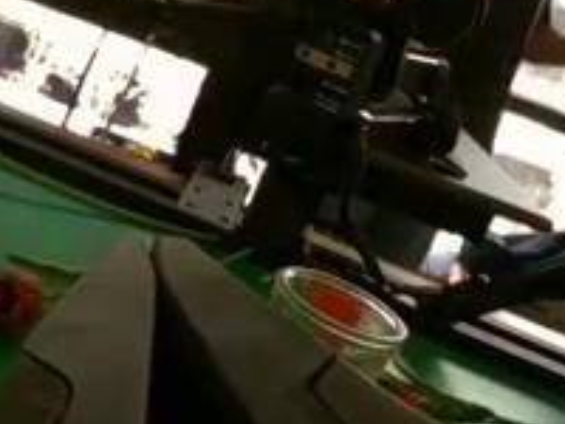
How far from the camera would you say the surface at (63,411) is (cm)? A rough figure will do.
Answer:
6 centimeters
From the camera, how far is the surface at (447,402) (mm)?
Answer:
630 millimeters
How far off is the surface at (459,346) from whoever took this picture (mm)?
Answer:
827 millimeters
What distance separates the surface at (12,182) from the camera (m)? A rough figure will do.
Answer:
0.73 meters
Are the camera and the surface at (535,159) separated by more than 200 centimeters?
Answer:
Yes
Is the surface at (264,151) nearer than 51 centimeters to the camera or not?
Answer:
No
